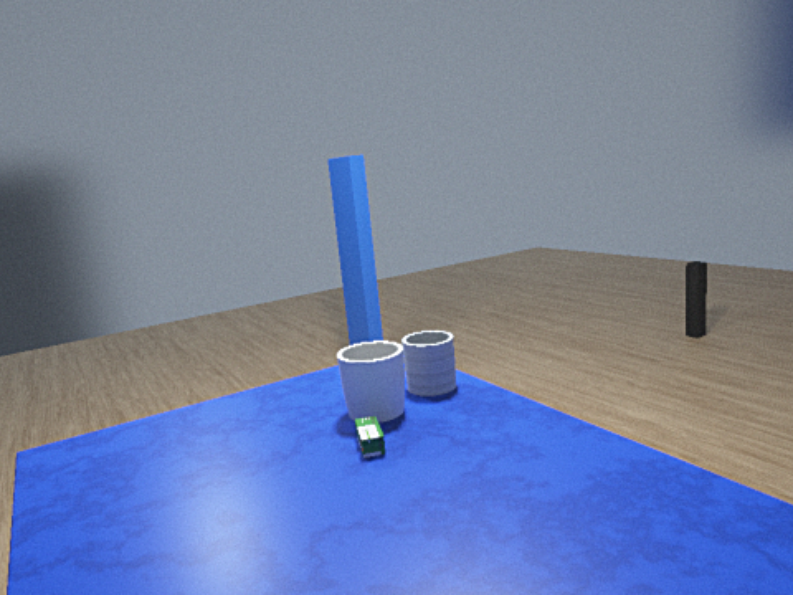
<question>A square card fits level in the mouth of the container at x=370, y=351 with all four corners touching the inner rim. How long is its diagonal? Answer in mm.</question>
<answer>77</answer>
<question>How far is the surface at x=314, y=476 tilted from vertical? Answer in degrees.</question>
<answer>90</answer>
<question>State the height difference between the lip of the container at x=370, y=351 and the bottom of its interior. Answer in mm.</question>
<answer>80</answer>
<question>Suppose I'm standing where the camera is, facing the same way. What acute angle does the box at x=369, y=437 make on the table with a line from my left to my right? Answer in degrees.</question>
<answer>79</answer>
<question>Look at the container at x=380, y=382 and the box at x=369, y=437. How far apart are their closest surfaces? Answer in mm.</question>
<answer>27</answer>
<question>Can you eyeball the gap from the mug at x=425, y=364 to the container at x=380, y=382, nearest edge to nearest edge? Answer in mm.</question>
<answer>28</answer>
